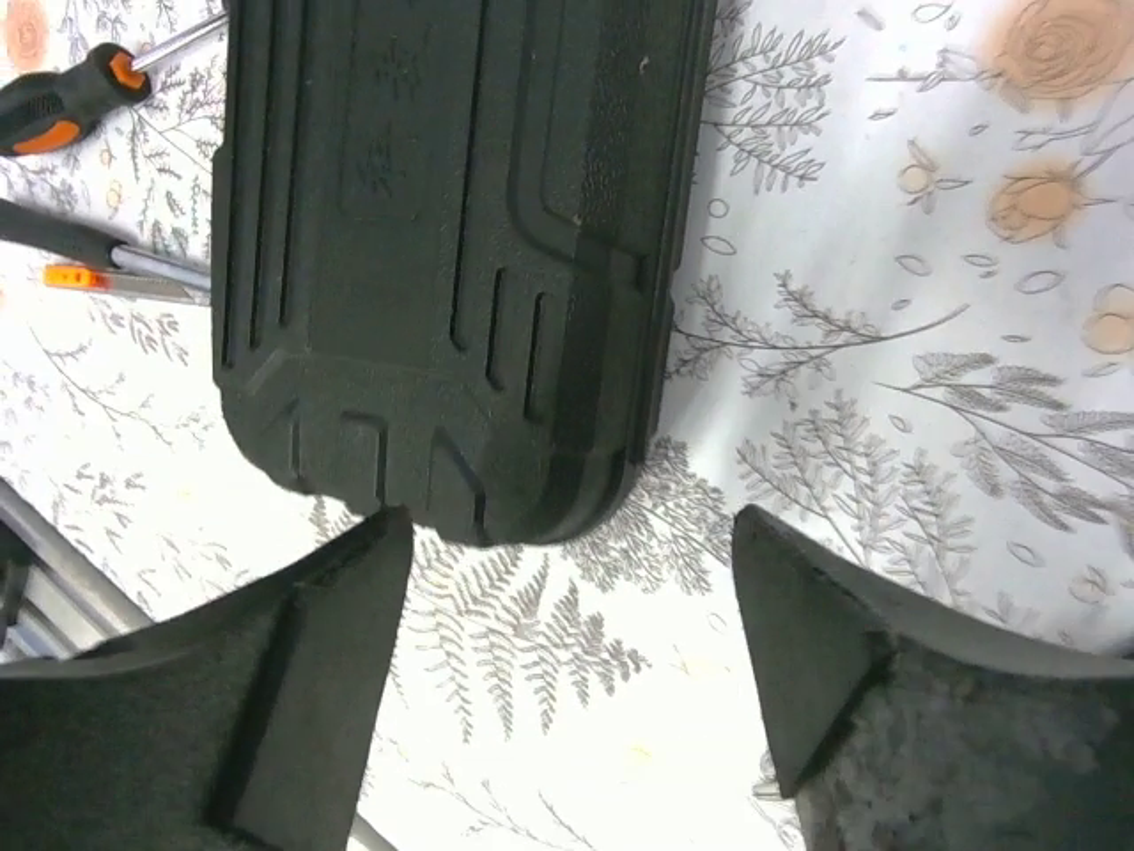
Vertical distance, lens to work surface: 217 mm.
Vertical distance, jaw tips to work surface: 84 mm.
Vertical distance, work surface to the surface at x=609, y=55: 66 mm.
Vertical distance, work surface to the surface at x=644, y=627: 0 mm.
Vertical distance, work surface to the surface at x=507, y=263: 67 mm.
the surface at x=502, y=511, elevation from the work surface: 67 mm.
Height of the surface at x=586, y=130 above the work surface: 67 mm.
